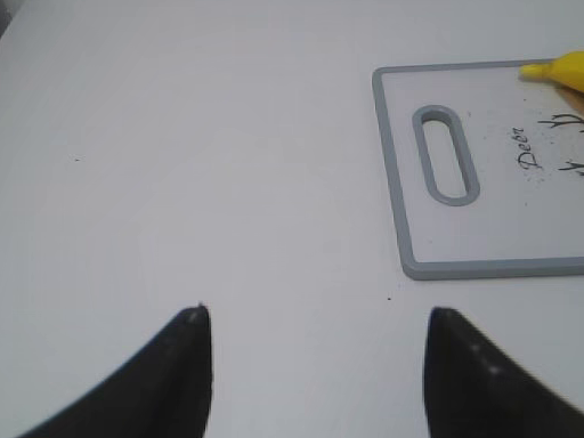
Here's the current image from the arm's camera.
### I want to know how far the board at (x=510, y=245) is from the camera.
38.8 centimeters.

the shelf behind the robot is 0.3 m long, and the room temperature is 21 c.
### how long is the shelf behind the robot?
the shelf behind the robot is 0.3 m long.

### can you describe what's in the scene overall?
a mostly bare, pale surface fills the view, with a grey-bordered panel at the right that has a grey rounded loop and some black handwritten marks on it. a yellow object sits at the top right, partly cut off. two dark, blurry gripper fingers show at the bottom.

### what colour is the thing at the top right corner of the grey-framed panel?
mostly yellow

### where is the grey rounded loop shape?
it's on the grey-bordered panel, towards its left side.

